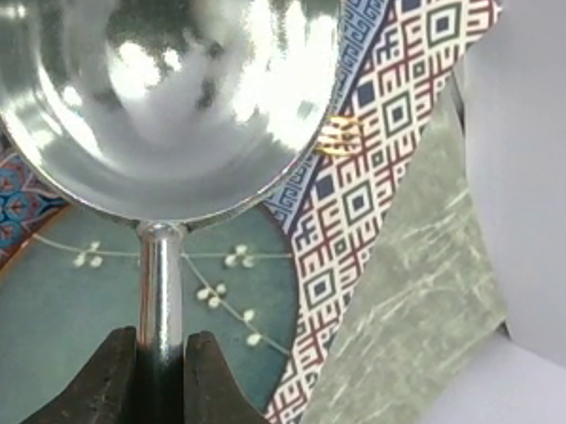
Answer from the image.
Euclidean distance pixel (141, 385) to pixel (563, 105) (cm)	44
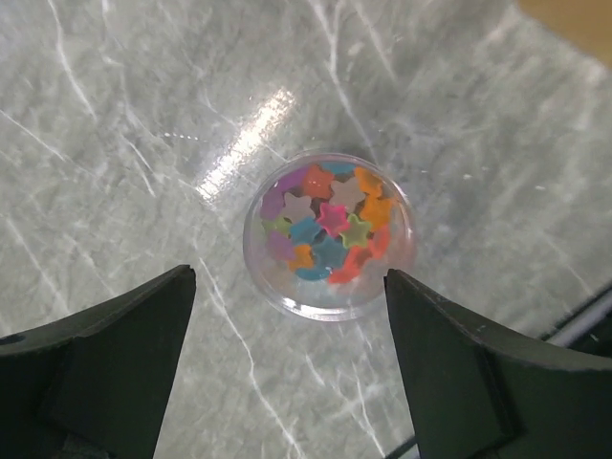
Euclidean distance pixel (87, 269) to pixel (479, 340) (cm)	25
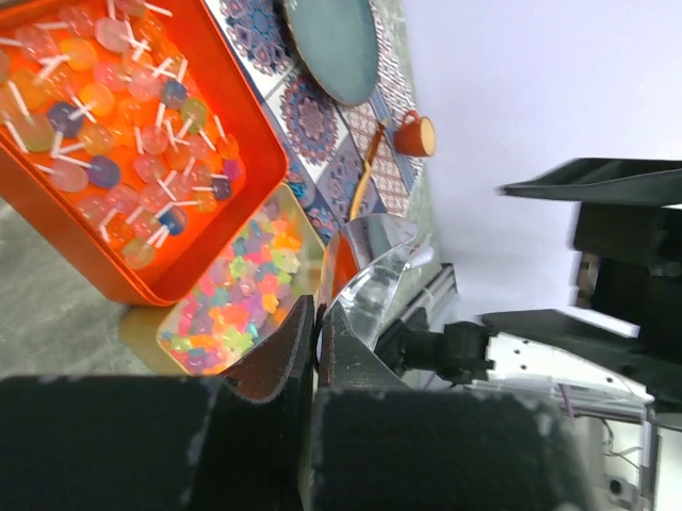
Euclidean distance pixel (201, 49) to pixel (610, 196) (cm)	31
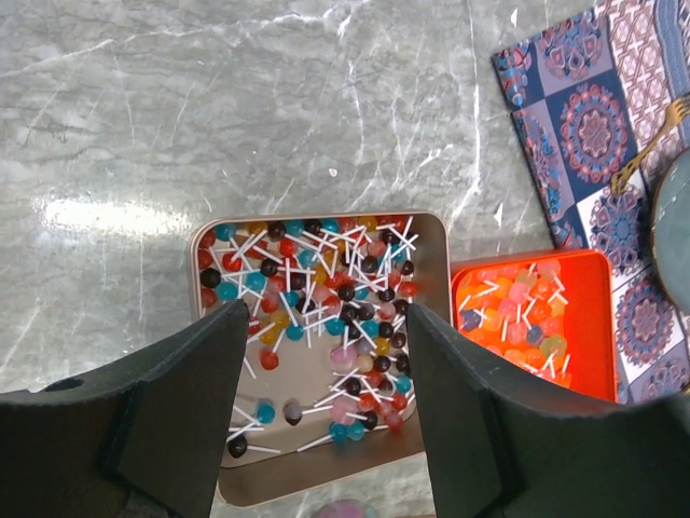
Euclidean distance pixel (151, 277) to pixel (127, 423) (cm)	24
